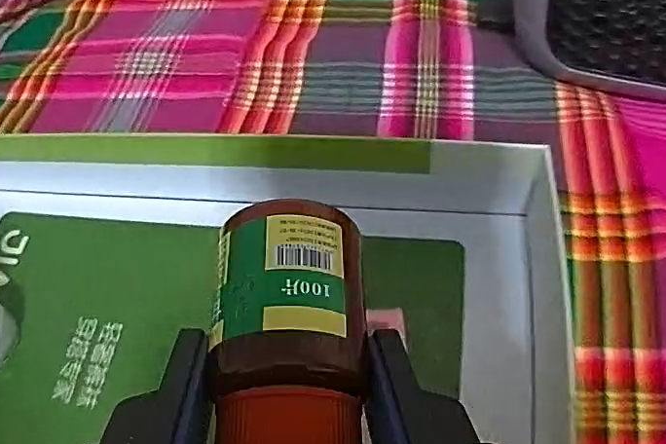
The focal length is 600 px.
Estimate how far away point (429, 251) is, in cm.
19.5
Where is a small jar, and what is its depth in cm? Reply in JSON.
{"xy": [288, 323], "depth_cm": 10.3}
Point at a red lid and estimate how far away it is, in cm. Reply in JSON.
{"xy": [283, 442], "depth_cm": 9.4}
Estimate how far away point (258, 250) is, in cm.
11.3
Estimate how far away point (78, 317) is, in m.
0.20
